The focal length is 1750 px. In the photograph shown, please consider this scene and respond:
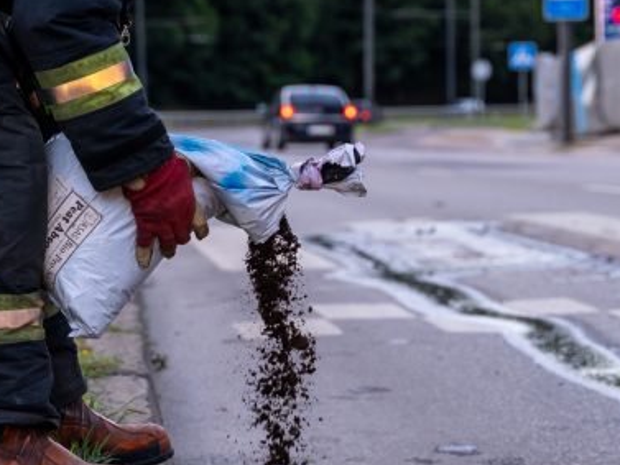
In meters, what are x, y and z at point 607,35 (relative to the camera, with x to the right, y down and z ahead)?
(7.01, -4.65, 41.22)

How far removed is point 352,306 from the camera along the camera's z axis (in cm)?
811

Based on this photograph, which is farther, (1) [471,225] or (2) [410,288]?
(1) [471,225]

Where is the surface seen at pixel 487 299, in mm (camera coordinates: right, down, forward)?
(840, 319, 8261)

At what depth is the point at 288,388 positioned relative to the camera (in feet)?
13.1

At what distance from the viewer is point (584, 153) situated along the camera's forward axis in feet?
97.8

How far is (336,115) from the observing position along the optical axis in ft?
123

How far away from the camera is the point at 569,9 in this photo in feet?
106

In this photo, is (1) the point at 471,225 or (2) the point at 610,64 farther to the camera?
(2) the point at 610,64

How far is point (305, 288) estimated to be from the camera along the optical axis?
8.76m

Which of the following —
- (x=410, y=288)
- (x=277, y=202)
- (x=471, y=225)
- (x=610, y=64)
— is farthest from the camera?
(x=610, y=64)

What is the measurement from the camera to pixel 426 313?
309 inches

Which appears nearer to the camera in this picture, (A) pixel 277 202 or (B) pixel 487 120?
(A) pixel 277 202

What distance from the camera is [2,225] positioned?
341 centimetres

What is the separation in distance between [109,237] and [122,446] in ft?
2.56

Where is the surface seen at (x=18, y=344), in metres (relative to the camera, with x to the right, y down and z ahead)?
(-0.57, 0.22, 3.43)

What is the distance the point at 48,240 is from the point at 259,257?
1.79 ft

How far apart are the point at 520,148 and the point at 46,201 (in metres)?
32.7

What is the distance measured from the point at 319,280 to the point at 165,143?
19.2 ft

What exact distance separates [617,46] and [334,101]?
20.9ft

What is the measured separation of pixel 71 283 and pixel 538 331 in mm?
3947

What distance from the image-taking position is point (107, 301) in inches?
138

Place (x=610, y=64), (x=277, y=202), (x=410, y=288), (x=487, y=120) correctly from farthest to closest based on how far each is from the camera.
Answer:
(x=487, y=120)
(x=610, y=64)
(x=410, y=288)
(x=277, y=202)
